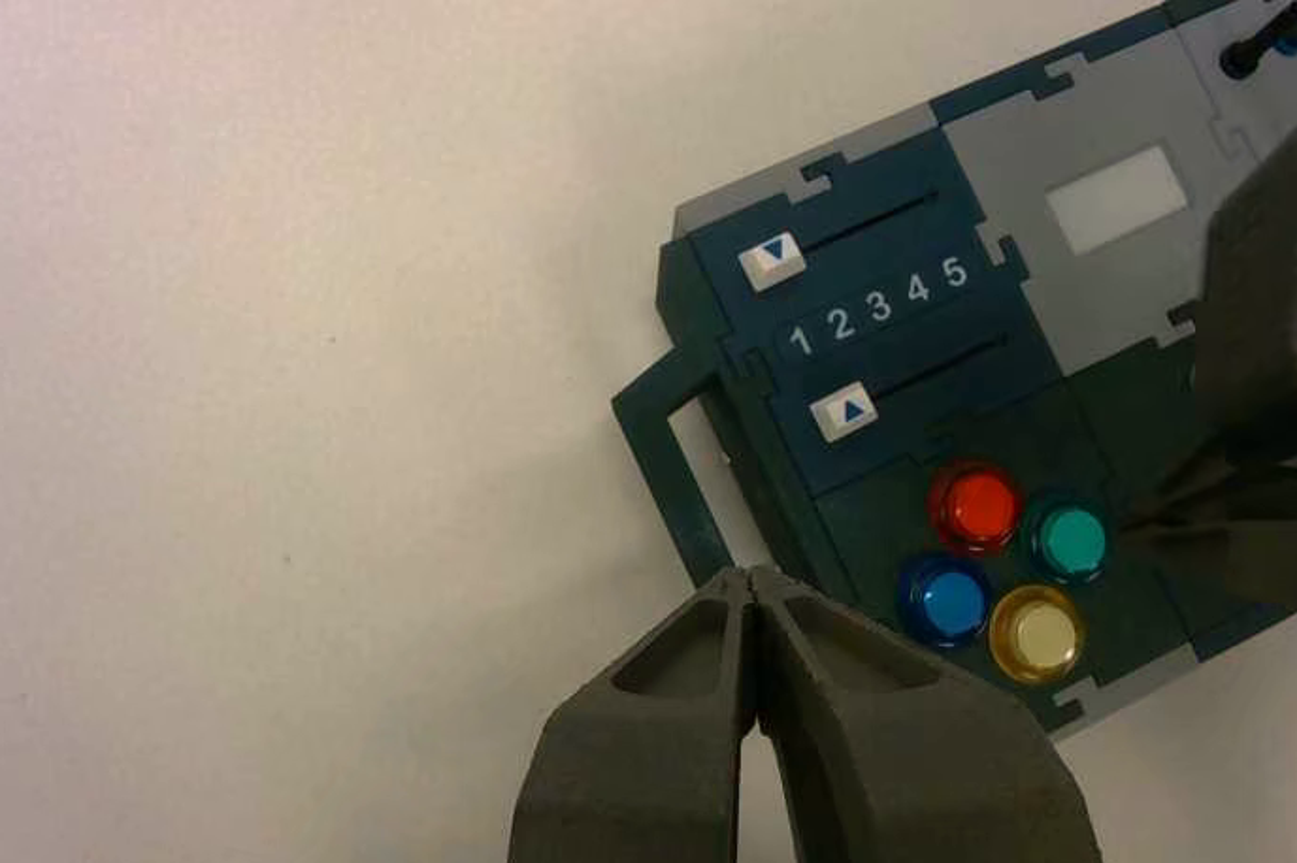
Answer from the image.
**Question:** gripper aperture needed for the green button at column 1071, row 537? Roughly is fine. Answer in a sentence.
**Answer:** The span of the green button at column 1071, row 537 from edge to edge is 1 inch.

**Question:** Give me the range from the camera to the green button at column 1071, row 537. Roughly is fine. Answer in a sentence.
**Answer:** From the lens, the green button at column 1071, row 537 is about 11 inches away.

